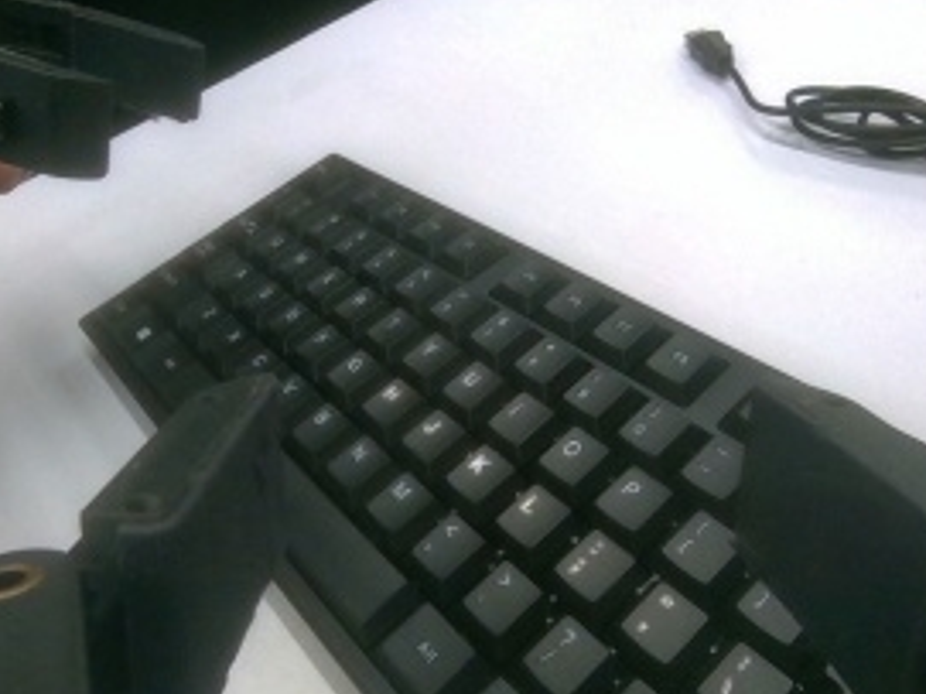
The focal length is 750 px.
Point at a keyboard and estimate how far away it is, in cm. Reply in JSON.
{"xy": [521, 586], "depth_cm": 16.4}
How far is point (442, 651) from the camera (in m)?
0.159
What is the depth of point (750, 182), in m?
0.278
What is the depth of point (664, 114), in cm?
32.3
